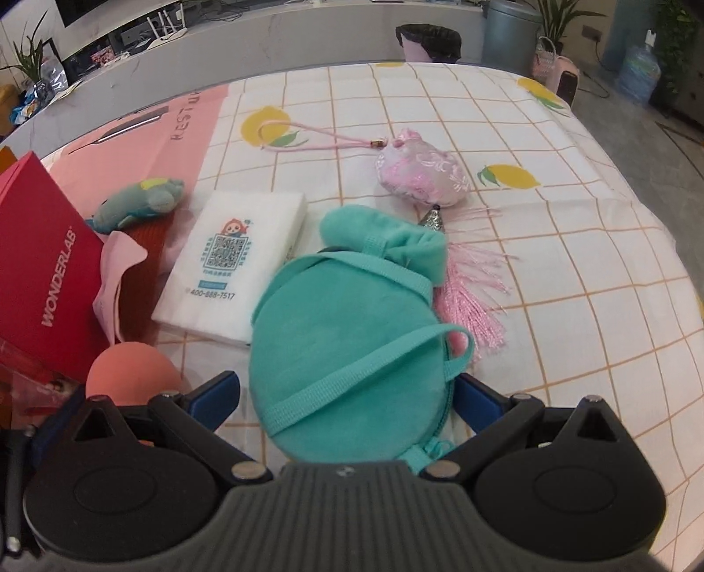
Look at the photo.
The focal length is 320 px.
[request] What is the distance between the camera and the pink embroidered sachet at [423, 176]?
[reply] roughly 7.1 inches
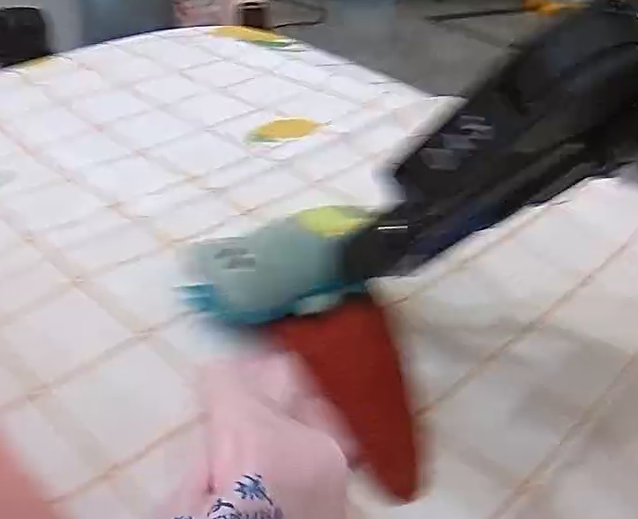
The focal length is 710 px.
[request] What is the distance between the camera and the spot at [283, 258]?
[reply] roughly 10.1 inches
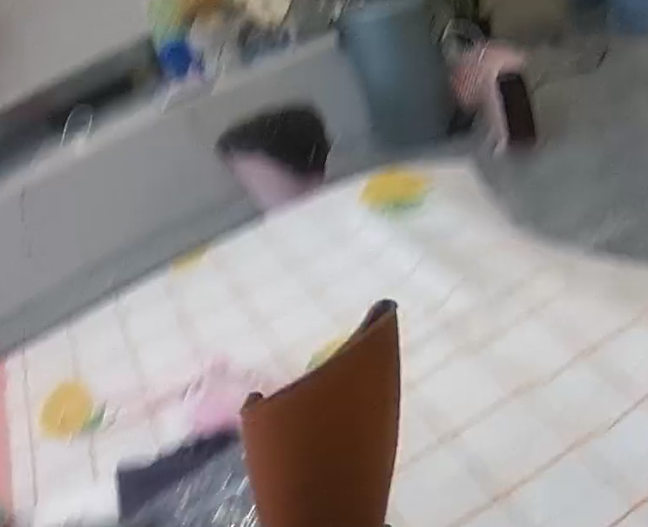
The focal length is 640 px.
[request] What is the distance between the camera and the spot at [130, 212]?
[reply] roughly 66.5 inches
